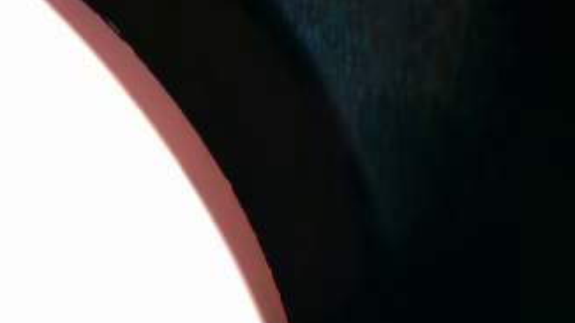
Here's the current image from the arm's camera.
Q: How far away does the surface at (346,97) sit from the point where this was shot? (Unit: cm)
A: 8.1 cm.
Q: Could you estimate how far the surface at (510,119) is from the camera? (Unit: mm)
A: 74 mm.
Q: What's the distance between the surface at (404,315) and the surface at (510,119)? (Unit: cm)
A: 3.4 cm.
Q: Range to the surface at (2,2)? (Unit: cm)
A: 9.0 cm.
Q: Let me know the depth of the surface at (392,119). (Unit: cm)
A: 8.0 cm.
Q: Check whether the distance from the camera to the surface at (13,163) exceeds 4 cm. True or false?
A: True.
